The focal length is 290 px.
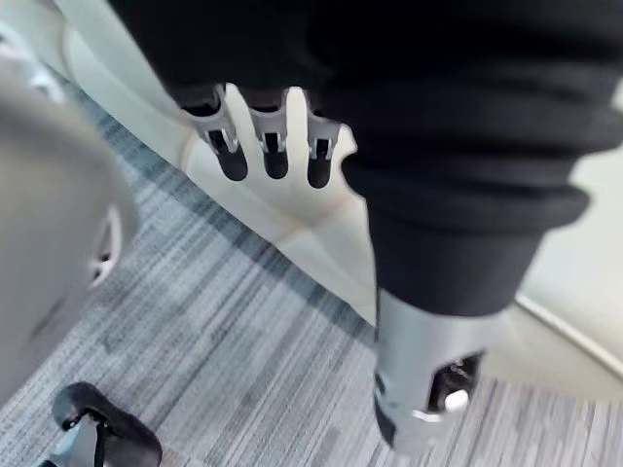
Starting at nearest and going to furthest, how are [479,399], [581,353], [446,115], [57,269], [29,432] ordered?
[446,115] → [57,269] → [581,353] → [29,432] → [479,399]

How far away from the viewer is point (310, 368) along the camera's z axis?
616mm

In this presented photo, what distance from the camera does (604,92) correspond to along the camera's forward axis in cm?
4.1

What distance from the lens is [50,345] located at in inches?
6.48

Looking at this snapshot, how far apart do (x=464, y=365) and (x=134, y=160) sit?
0.649 m

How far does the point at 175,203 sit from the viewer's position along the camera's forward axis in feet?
1.889

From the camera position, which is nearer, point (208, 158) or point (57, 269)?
point (57, 269)

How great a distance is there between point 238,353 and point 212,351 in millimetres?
47

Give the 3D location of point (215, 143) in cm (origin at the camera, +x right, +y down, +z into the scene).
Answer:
(-5.1, -4.8, 14.4)

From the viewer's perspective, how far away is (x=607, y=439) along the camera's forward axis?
3.393 feet

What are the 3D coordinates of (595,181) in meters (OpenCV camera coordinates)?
(0.324, -0.071, 0.345)

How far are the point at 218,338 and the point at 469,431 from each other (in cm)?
68.5

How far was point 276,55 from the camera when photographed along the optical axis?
0.200ft

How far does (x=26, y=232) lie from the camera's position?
12.3 centimetres

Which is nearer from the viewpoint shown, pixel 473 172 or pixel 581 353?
pixel 473 172

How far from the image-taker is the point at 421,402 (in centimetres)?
7.8

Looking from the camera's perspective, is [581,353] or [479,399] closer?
[581,353]

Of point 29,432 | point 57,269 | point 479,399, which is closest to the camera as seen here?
point 57,269

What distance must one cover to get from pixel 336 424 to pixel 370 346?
0.175 m

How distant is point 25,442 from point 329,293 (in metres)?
0.549

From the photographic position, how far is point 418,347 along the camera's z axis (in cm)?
6.8

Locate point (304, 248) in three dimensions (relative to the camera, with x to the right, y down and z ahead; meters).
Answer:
(-0.022, 0.009, 0.424)

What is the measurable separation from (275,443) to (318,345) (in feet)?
0.635
